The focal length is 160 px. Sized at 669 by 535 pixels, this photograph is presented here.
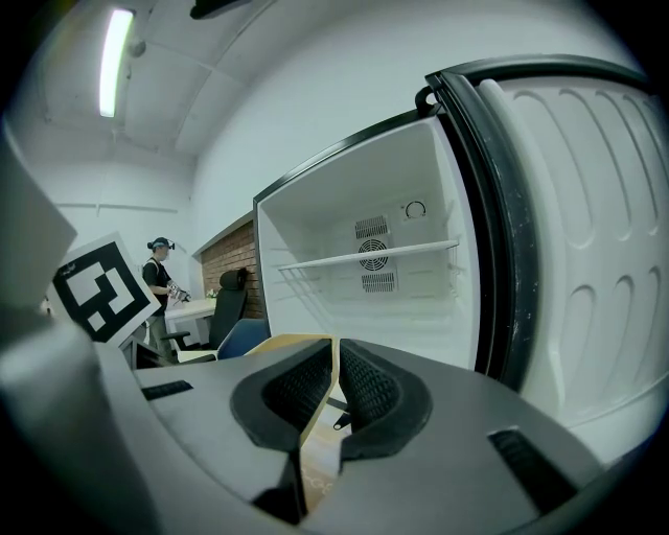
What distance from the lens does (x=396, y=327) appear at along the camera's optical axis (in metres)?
0.401

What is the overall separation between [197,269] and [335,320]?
258.2 centimetres

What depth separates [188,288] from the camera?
72.45 inches

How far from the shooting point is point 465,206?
132 mm

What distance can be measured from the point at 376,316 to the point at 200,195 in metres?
2.486

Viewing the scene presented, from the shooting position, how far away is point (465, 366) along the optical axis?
0.140 meters

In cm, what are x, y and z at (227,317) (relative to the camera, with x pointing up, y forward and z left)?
(-38.3, 101.7, 80.5)

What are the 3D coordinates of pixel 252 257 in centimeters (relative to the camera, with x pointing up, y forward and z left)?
(6.7, 115.4, 64.7)

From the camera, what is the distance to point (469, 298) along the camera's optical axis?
0.466 ft

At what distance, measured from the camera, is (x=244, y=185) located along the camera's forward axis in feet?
3.119

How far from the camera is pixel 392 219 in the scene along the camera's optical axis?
37.8 cm

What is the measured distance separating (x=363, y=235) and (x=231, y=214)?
1.121 metres

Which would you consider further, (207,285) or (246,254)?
(207,285)

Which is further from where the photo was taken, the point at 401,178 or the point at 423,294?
the point at 423,294

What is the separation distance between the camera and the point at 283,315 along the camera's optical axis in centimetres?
37.5

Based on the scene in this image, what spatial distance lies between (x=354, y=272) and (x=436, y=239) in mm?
229
